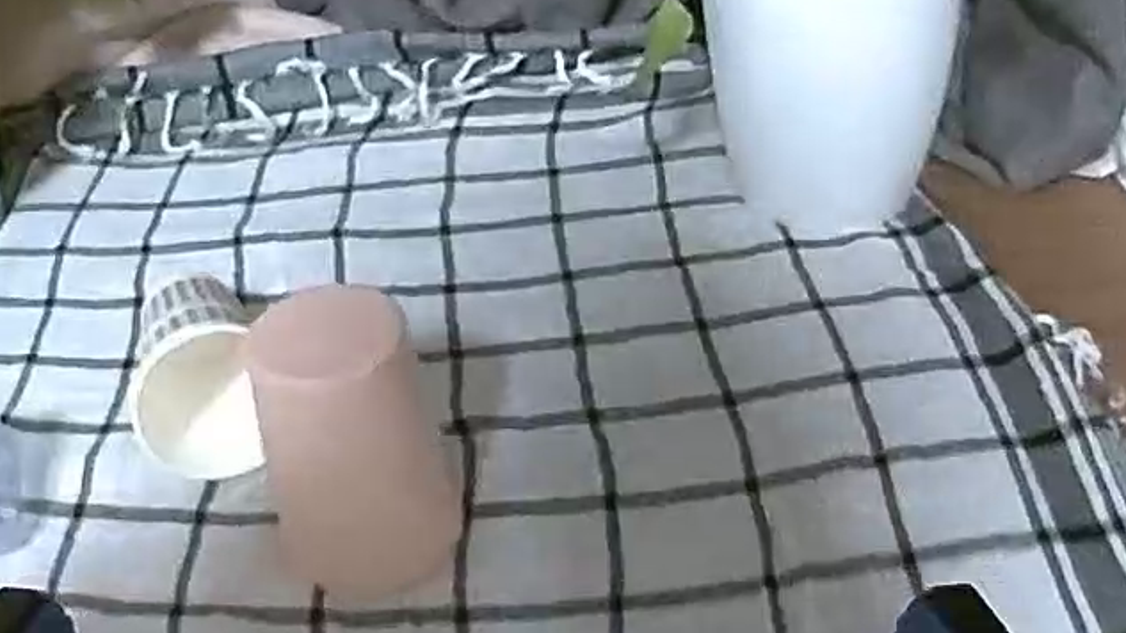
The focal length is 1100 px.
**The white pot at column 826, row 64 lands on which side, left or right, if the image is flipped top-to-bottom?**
right

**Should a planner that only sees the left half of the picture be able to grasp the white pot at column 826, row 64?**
no

